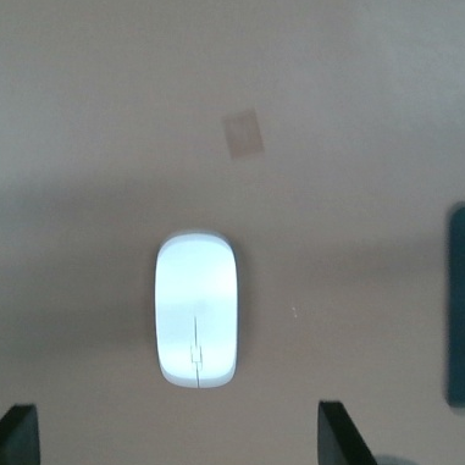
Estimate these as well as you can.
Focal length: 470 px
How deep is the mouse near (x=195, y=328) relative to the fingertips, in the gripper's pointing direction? 17.5 cm
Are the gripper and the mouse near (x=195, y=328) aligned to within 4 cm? Yes
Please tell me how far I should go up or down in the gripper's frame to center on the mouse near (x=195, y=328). Down by 2.3 cm
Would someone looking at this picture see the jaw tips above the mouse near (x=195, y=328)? No
